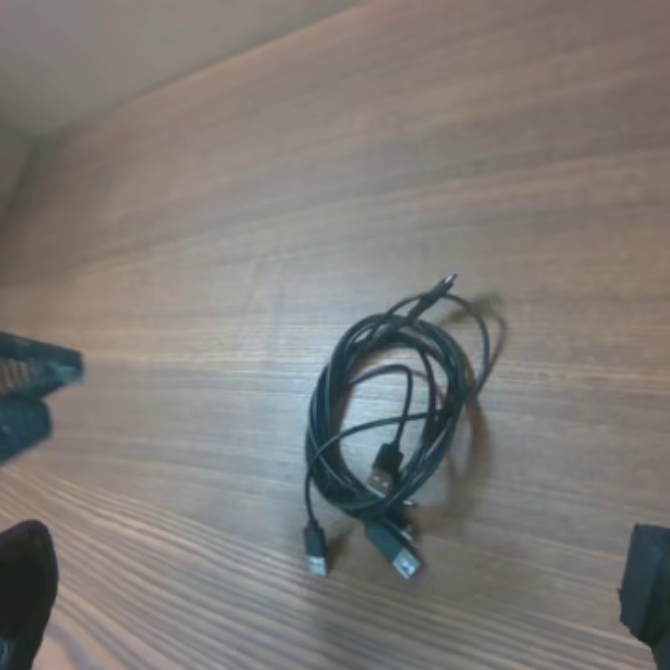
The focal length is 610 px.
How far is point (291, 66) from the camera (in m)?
0.618
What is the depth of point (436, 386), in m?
0.380
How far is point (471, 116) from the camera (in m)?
0.450
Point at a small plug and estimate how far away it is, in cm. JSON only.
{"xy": [386, 538], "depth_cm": 35.0}
